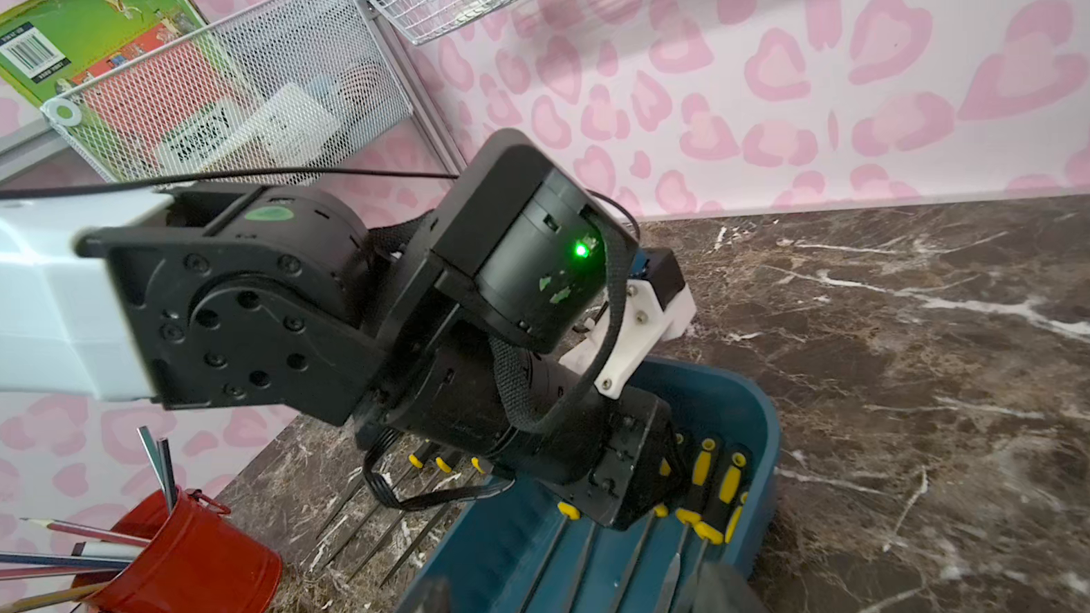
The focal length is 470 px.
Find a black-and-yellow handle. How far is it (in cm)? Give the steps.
Pixel: (714, 525)
Edges: (707, 542), (737, 445)
Apparent size = √((737 − 707)² + (542 − 445)²) = 102 px
Actual size ≈ 6.1 cm
Distance = focal length × actual size / apparent size = 470 × 6.1 / 102 = 28.1 cm
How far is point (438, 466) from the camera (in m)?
0.437
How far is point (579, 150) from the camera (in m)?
0.657
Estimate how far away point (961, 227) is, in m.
0.373
